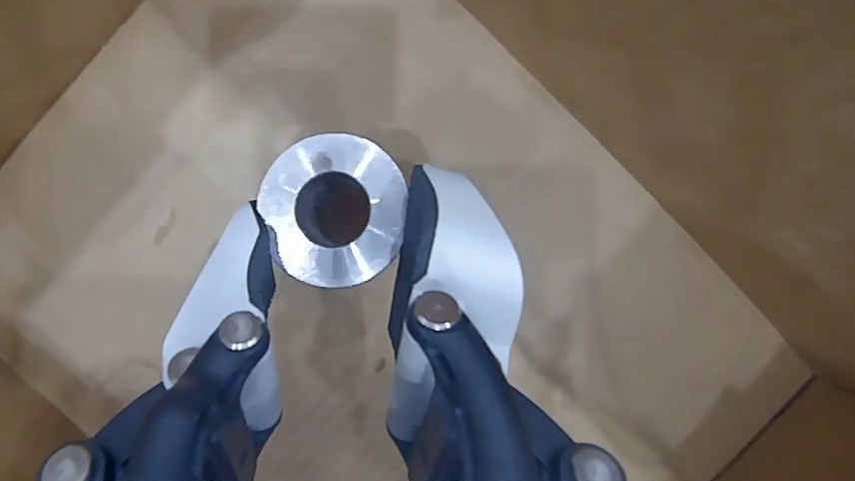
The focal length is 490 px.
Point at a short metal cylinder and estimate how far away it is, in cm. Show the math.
Pixel: (331, 223)
Edges: (331, 133), (331, 287)
Span in pixels = 287 - 133 = 154 px
True span ≈ 3.5 cm
Depth = focal length × true span / span in pixels = 490 × 3.5 / 154 = 11.1 cm
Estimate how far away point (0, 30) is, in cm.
13.1
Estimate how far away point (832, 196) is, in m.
0.10
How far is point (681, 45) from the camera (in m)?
0.10
